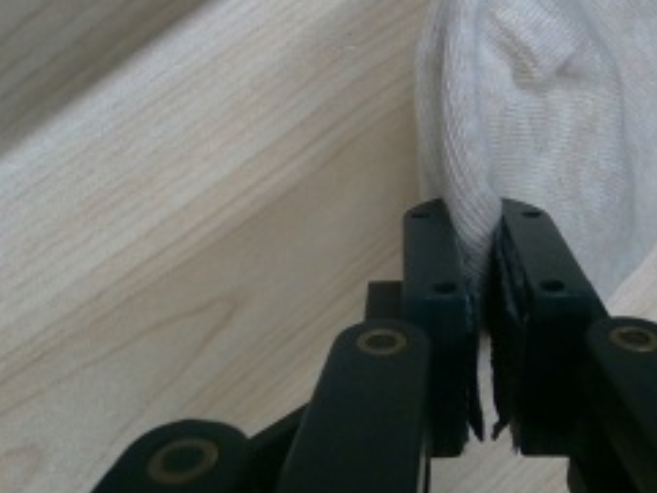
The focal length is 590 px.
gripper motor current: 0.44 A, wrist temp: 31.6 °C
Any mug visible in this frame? No, no mug in view.
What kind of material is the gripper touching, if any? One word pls Fabric
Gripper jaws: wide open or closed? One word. Closed
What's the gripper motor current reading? The gripper motor current is 0.44 A.
Let me know the depth of pixel column 522, row 325. Tell me briefly. 0.078 meters, roughly.
What depth would a depth sensor at the camera report for the sock @ column 587, row 58? Answer in a sentence. Its depth is about 0.106 meters.
